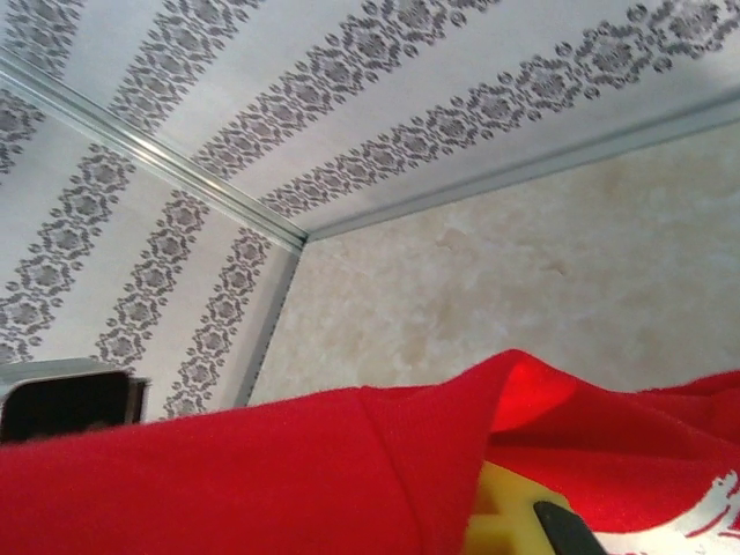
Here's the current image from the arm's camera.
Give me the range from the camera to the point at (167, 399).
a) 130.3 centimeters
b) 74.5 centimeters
b) 74.5 centimeters
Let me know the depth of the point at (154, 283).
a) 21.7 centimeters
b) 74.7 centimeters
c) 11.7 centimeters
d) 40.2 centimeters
b) 74.7 centimeters
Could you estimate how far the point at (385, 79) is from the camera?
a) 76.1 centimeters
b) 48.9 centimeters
b) 48.9 centimeters
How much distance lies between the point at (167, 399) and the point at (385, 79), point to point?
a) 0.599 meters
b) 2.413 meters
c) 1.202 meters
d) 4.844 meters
a) 0.599 meters
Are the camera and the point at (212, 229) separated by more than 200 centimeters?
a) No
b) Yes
a) No
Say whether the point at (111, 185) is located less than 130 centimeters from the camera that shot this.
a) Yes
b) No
a) Yes
